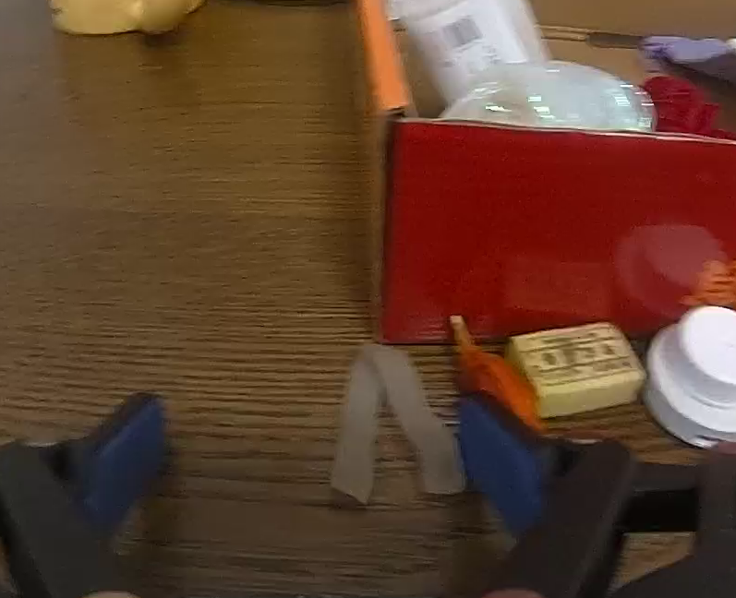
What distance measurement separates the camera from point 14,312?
0.194 m

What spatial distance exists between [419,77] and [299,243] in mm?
73

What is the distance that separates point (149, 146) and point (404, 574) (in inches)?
7.71

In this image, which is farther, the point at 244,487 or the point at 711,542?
the point at 244,487

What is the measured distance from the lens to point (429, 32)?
8.50 inches

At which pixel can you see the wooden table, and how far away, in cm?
(42,222), 22.5 cm

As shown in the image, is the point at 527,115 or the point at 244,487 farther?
the point at 527,115

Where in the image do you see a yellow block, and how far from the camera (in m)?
(578,365), 0.173 m

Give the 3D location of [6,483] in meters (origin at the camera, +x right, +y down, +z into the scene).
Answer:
(-0.047, 0.025, 0.080)

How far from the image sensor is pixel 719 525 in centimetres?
7.5

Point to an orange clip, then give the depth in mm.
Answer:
[490, 370], 172 mm

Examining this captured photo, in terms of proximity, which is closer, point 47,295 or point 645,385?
point 645,385

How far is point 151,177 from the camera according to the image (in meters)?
0.247

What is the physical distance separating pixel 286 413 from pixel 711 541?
120 millimetres

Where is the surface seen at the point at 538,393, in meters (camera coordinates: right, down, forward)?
(0.043, 0.024, 0.167)

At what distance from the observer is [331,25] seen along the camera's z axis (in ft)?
1.166

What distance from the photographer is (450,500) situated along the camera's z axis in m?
0.158

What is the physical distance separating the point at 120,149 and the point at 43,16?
187mm

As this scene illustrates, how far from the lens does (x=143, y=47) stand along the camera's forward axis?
0.332 meters

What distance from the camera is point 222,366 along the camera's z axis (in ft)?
0.604

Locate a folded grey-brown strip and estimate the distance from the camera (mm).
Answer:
(360, 425), 172 mm

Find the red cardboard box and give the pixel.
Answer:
[643,222]
